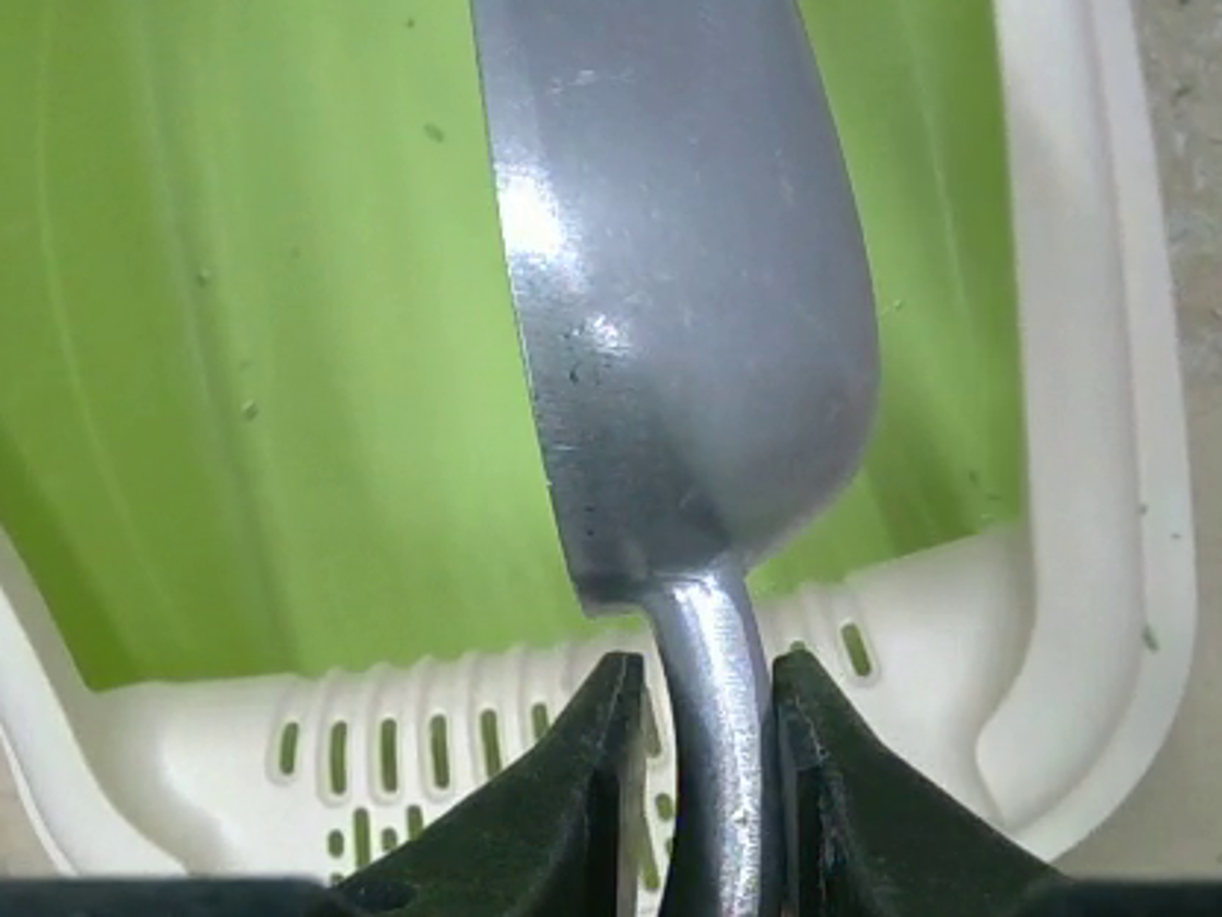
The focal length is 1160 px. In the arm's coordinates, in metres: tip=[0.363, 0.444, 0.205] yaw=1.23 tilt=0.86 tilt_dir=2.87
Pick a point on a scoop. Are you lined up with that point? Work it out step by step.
Scoop: pixel (677, 204)
Spot straight below the gripper: (709, 673)
Offset right in the picture ≈ 0.001 m
Offset up in the picture ≈ 0.052 m
Picture right, in the arm's axes = (cos(yaw), sin(yaw)) = (cos(1.23), sin(1.23)) = (0.334, 0.942)
Picture up, in the arm's axes = (-sin(yaw), cos(yaw)) = (-0.942, 0.334)
Move = offset right * picture right + offset up * picture up = 0.001 * (0.334, 0.942) + 0.052 * (-0.942, 0.334) = (-0.049, 0.018) m
Goal = tip + move = (0.363, 0.444) + (-0.049, 0.018) = (0.314, 0.462) m
Length of the move = sqrt((-0.049)^2 + 0.018^2) = 0.052 m
Lined up (within 0.02 m)? 0.052 >= 0.02, so no
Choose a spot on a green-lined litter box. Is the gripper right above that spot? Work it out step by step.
Green-lined litter box: pixel (133, 263)
Spot straight below the gripper: (709, 673)
Offset right in the picture ≈ -0.187 m
Offset up in the picture ≈ 0.095 m
Picture right, in the arm's axes = (cos(yaw), sin(yaw)) = (cos(1.23), sin(1.23)) = (0.334, 0.942)
Picture up, in the arm's axes = (-sin(yaw), cos(yaw)) = (-0.942, 0.334)
Move = offset right * picture right + offset up * picture up = -0.187 * (0.334, 0.942) + 0.095 * (-0.942, 0.334) = (-0.152, -0.144) m
Goal = tip + move = (0.363, 0.444) + (-0.152, -0.144) = (0.211, 0.300) m
Length of the move = sqrt((-0.152)^2 + (-0.144)^2) = 0.209 m
Lined up (within 0.02 m)? 0.209 >= 0.02, so no
